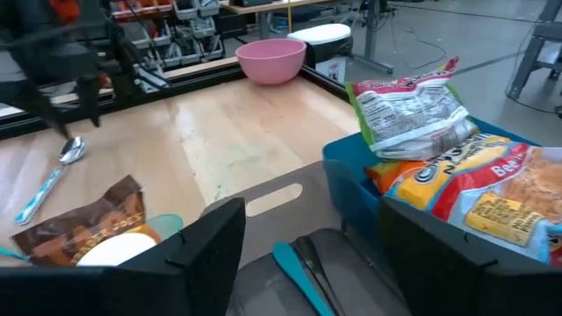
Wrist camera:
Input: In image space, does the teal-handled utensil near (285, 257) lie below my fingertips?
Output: yes
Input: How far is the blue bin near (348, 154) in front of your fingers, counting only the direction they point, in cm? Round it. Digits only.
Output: 21
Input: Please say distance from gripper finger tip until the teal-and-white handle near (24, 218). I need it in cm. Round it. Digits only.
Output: 40
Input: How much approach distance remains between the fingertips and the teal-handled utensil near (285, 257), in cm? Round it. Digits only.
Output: 13
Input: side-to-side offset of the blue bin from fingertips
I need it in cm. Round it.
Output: right: 6
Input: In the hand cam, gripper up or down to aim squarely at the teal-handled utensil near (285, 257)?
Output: down
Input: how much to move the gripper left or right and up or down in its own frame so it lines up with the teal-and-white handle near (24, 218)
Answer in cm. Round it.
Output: left: 33, then down: 13
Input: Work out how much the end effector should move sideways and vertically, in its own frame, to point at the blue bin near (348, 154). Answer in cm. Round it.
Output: right: 6, then down: 5
